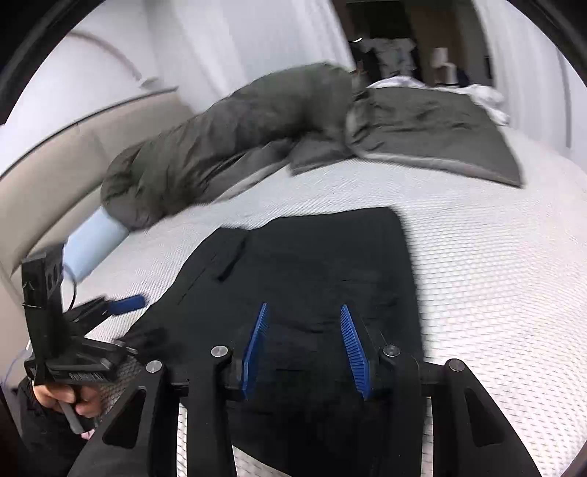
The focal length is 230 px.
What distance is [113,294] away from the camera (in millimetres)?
329

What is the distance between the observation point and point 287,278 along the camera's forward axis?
0.706 feet

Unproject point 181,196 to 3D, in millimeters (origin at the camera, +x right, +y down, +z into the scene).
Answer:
(-361, -159, 593)

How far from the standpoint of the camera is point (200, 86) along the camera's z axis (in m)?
1.198

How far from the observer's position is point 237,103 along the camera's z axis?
58.0cm

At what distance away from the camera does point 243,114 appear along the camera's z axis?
22.76 inches

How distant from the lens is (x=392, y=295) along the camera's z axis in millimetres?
169

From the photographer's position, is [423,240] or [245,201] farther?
[245,201]

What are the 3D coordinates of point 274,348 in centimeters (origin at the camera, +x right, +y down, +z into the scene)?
(-1.9, 7.5, 15.6)

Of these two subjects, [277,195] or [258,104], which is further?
[258,104]

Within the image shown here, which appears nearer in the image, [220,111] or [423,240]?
[423,240]

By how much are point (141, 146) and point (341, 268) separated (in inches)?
32.19

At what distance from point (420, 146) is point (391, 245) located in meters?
0.314

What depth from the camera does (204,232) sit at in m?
0.423

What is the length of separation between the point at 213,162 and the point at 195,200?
12.3cm

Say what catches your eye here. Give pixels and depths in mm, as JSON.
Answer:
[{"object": "grey duvet", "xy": [228, 146], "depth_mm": 585}]

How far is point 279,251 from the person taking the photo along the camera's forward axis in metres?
0.248

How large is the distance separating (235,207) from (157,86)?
1.614 meters
